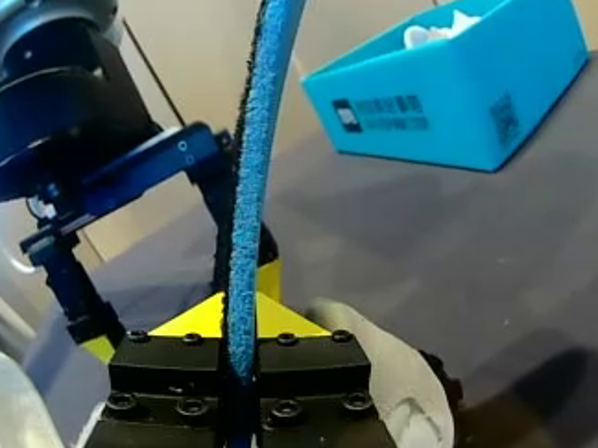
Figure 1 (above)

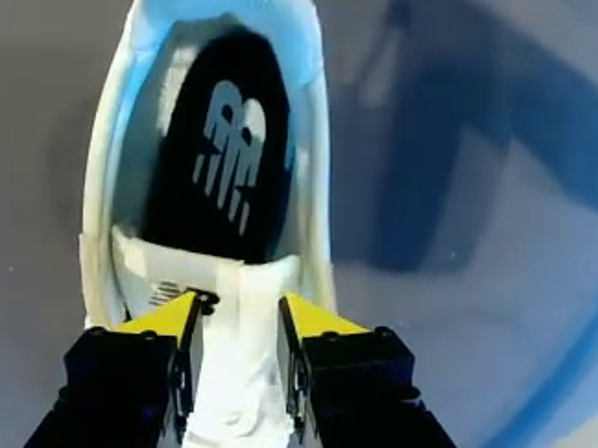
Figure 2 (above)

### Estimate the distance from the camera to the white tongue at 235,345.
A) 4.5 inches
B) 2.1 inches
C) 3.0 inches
A

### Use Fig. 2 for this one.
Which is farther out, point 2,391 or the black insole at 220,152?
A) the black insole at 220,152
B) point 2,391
B

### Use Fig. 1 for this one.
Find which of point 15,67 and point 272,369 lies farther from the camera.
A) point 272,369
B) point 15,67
B

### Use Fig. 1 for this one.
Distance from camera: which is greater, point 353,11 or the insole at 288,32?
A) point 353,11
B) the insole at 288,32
A

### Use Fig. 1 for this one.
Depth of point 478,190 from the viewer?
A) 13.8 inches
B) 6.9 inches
A

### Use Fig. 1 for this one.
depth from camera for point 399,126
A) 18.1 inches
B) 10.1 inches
A

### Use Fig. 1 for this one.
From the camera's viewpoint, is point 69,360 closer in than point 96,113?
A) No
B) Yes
A

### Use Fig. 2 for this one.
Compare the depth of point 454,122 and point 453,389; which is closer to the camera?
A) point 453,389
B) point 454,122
B

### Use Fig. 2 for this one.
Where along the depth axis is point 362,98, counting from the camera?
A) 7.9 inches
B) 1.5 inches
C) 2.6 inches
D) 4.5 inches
A

